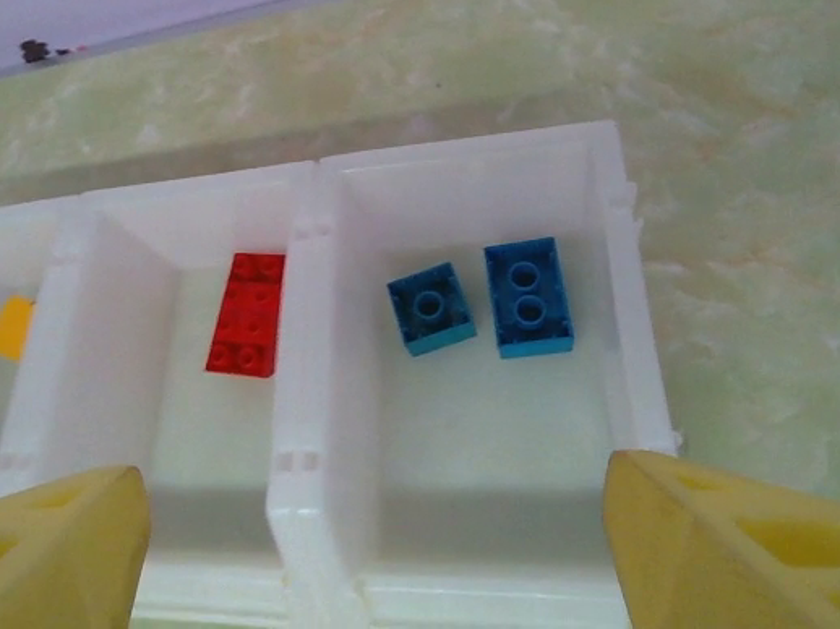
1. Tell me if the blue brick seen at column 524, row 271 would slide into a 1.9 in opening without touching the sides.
yes
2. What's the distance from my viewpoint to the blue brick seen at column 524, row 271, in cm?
28.5 cm from the camera.
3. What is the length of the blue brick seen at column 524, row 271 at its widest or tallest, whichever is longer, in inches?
I'd guess 2.0 in.
